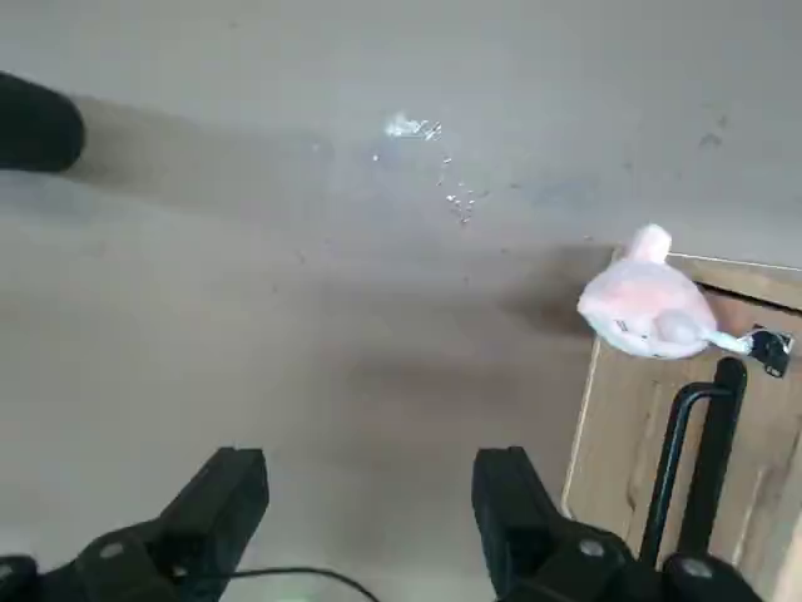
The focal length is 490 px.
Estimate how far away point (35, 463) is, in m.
0.646
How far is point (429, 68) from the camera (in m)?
0.530
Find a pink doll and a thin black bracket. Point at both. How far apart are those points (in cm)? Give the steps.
Pink doll: pixel (648, 307), depth ≈ 32.9 cm
Thin black bracket: pixel (719, 448), depth ≈ 33.0 cm
Offset in the image plane ≈ 10.9 cm
Depth offset = 33.0 − 32.9 = 0.1 cm
Total distance = √(offset in the image plane² + depth offset²) = √(10.9² + 0.1²) = 10.9 cm
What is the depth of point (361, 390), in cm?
60.6
